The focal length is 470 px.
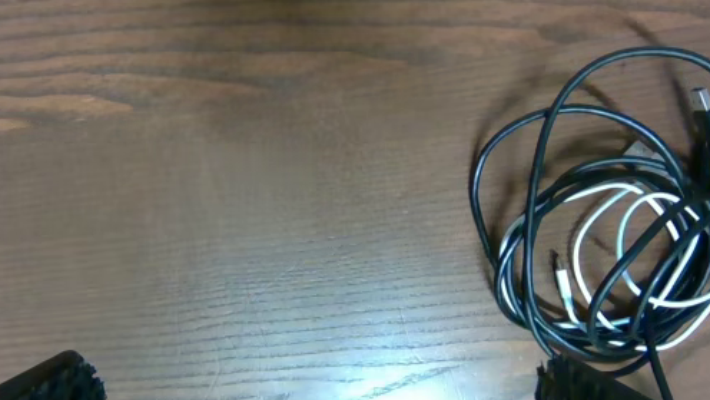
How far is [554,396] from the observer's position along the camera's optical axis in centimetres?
9.3

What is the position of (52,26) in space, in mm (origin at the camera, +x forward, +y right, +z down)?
(253, -172, -99)

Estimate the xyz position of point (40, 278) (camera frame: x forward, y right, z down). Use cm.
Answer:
(25.8, -18.5, 4.6)

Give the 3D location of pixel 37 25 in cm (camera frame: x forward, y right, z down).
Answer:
(25.2, -18.0, -9.9)

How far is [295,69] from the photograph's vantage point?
0.27 m

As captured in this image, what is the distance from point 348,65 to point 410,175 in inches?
2.88

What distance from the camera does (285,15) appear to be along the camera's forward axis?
0.876 ft

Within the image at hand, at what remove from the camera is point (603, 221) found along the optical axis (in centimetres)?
29.2

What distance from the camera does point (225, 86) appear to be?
26.5cm

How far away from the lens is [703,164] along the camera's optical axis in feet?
0.94

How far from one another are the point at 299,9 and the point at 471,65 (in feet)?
0.34

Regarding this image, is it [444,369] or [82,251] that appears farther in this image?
[444,369]

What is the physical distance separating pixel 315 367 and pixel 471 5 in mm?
232

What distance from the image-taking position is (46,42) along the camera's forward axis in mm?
253

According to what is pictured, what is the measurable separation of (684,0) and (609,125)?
8.4cm

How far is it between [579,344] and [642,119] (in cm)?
13.9

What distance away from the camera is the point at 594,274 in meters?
0.29

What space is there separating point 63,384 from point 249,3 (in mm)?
234

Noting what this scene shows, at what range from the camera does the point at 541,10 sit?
28.2cm
